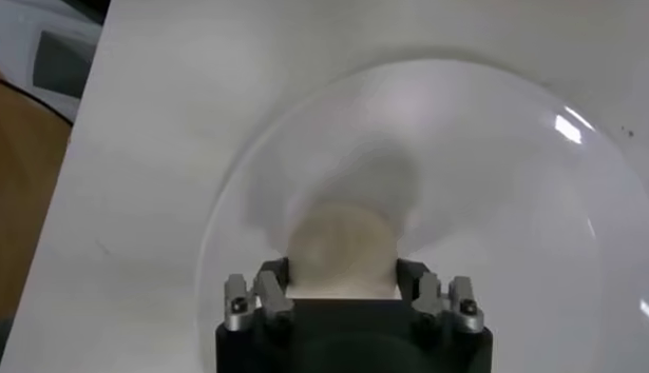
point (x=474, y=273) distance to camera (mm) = 248
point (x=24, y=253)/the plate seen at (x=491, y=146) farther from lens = point (x=24, y=253)
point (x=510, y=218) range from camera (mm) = 250
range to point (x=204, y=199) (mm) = 248
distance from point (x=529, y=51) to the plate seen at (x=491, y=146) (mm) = 85
